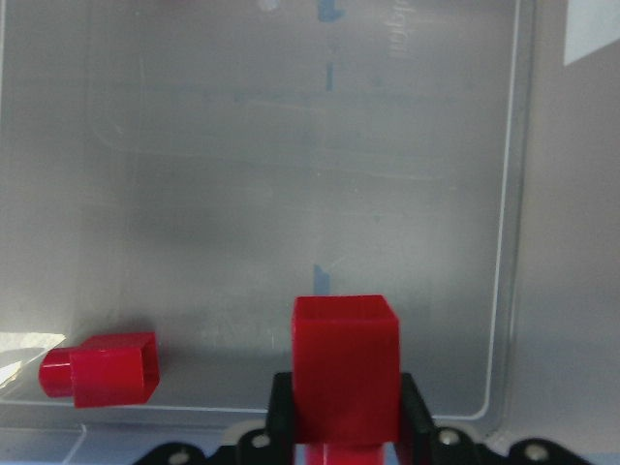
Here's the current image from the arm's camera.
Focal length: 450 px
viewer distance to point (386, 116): 279 mm
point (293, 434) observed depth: 125 mm
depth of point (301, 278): 279 mm
